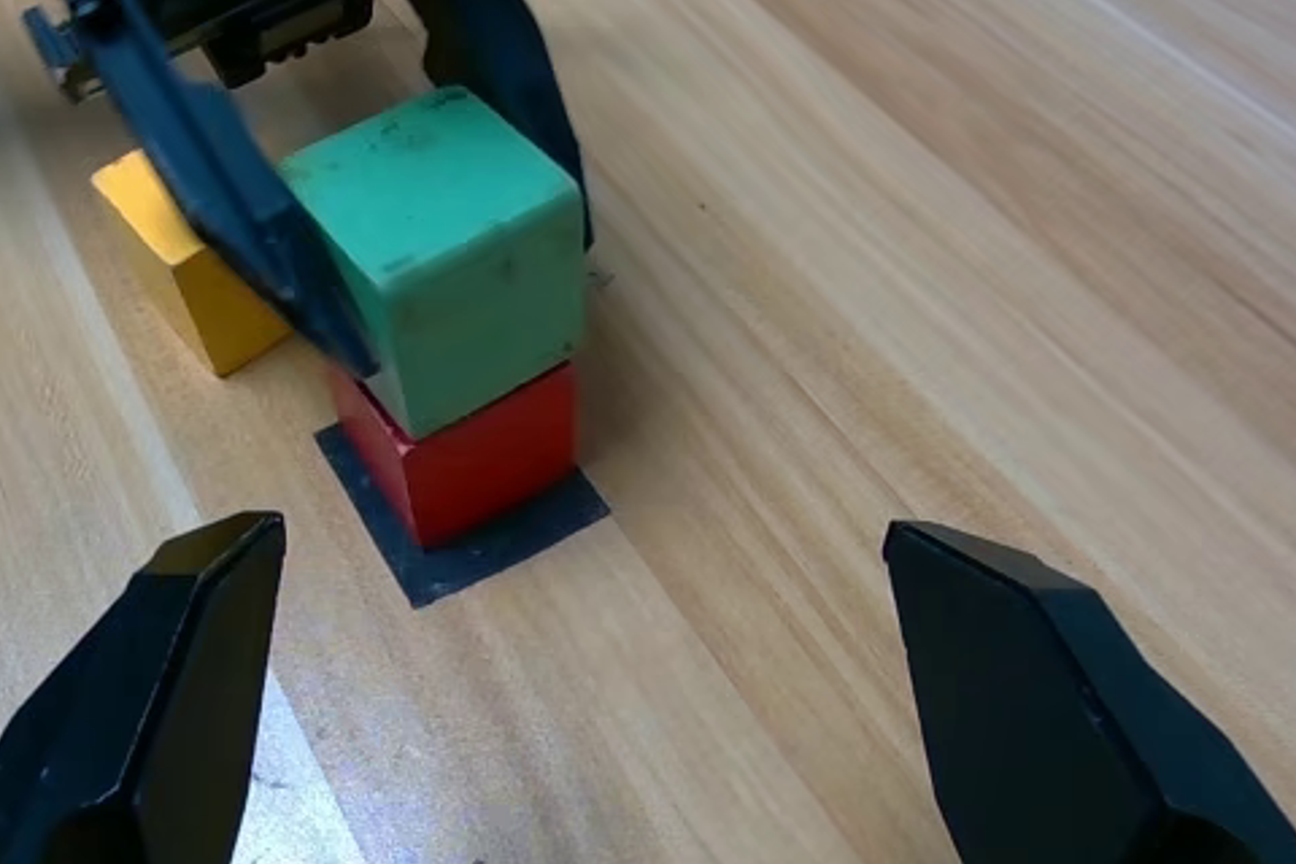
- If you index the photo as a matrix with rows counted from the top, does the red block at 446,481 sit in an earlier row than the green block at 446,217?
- no
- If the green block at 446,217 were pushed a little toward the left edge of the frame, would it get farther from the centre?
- yes
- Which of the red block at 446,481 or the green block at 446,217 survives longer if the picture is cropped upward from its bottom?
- the green block
